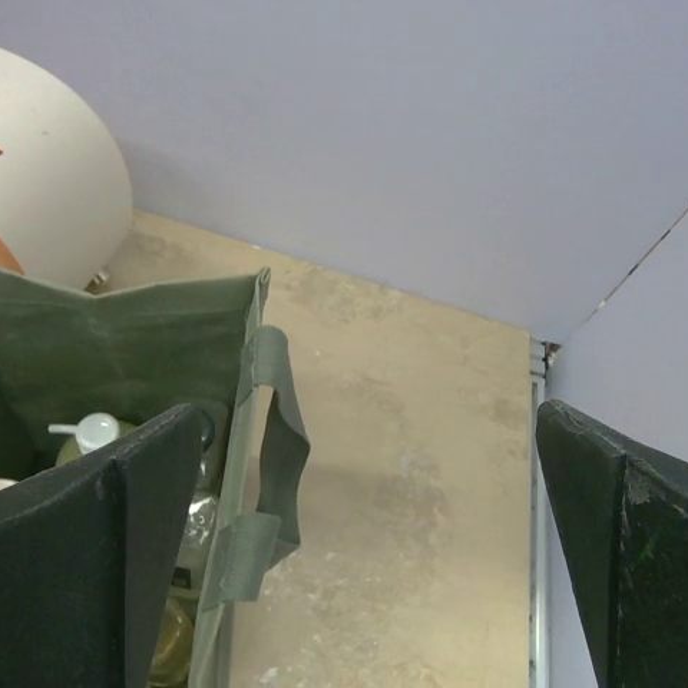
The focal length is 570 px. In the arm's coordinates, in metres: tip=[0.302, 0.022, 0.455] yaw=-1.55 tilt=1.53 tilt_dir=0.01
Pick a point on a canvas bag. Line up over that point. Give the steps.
Canvas bag: at (10, 354)
Going straight down, the gripper lands at: (253, 656)
Error right in the picture: about -0.199 m
Error up in the picture: about 0.150 m
Picture right, in the arm's axes = (cos(yaw), sin(yaw)) = (cos(-1.55), sin(-1.55)) = (0.021, -1.000)
Picture up, in the arm's axes = (-sin(yaw), cos(yaw)) = (1.000, 0.021)
Move = error right * picture right + error up * picture up = -0.199 * (0.021, -1.000) + 0.150 * (1.000, 0.021) = (0.146, 0.202) m
Target = tip + move = (0.302, 0.022) + (0.146, 0.202) = (0.448, 0.224) m
Distance to move = sqrt(0.146^2 + 0.202^2) = 0.249 m
Already lined up (within 0.02 m)? 0.249 >= 0.02, so no
